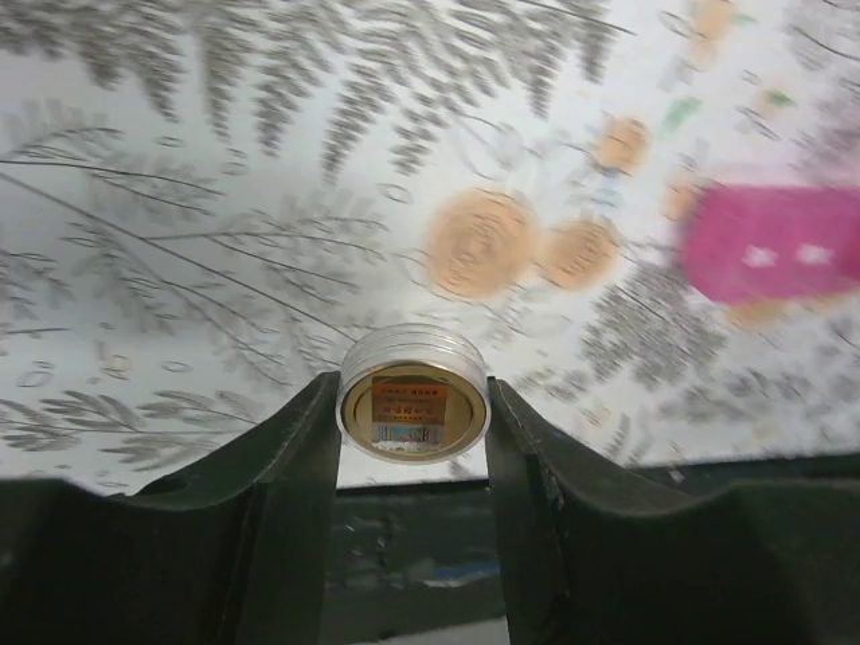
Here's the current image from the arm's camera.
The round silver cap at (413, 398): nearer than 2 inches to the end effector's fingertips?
Yep.
